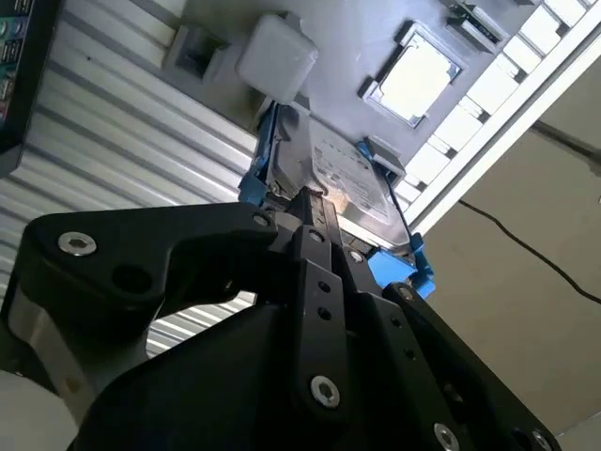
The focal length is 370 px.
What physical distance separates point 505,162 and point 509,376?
1268 millimetres

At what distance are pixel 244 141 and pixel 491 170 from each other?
1137mm

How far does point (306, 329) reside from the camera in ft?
0.25

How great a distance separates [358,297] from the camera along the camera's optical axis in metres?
0.10

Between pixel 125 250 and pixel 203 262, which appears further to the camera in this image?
pixel 203 262

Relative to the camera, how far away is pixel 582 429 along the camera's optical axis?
7.334ft

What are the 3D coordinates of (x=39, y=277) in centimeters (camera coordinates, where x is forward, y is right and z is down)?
(6.6, -4.6, 1.0)

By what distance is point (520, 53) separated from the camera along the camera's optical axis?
290 mm

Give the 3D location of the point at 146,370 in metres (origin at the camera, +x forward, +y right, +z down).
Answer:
(0.062, -0.025, 0.025)

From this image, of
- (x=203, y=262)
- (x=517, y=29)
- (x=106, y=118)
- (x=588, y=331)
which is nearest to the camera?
(x=203, y=262)

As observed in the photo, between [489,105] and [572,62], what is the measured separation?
67 mm

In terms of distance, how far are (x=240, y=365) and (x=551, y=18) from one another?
13.44 inches

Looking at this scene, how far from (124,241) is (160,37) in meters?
0.26

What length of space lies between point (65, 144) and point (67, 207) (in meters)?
0.07

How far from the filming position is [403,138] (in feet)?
1.05

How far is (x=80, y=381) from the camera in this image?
0.06 metres

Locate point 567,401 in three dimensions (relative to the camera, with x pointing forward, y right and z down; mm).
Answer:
(2058, 1503, 995)

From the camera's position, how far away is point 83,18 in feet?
0.90

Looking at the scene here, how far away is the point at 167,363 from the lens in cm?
6.5

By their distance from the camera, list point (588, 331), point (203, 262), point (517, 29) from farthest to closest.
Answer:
point (588, 331)
point (517, 29)
point (203, 262)

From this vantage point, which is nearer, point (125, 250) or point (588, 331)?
point (125, 250)

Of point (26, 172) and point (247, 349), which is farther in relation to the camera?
point (26, 172)

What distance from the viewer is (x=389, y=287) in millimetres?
116
